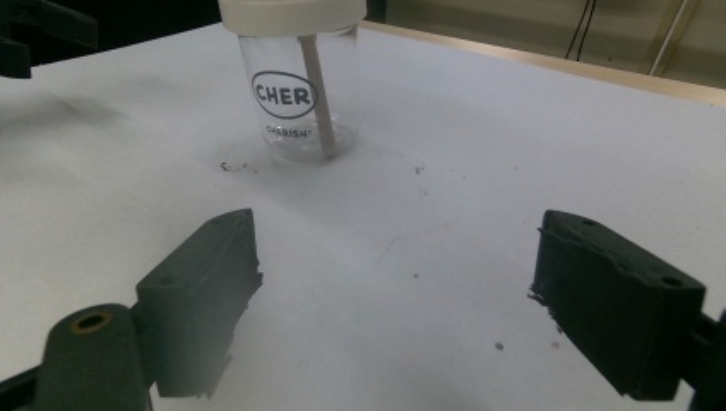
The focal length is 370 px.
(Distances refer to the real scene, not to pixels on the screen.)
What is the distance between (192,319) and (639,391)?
82 mm

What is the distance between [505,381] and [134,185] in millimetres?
242

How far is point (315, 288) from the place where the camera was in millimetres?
173

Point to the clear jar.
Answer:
[295,95]

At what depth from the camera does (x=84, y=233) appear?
8.27 inches

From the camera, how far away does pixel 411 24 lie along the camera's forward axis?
159.2 centimetres

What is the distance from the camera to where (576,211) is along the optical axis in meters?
0.204

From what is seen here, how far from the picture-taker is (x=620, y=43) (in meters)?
1.191

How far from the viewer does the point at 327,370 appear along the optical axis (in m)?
0.143

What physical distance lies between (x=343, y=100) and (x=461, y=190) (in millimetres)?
92

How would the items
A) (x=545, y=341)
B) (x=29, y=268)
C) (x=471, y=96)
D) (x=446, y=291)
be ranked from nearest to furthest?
(x=545, y=341)
(x=446, y=291)
(x=29, y=268)
(x=471, y=96)

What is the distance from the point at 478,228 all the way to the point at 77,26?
0.350 metres

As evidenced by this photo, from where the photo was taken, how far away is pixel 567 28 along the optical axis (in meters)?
1.252

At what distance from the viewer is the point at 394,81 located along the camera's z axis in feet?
1.172

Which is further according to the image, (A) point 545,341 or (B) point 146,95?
(B) point 146,95

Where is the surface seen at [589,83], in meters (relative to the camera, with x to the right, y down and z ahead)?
(0.206, -0.110, 0.334)

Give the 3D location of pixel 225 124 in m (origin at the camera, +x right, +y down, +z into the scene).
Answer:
(-0.113, -0.066, 0.305)

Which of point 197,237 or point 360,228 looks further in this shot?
point 360,228
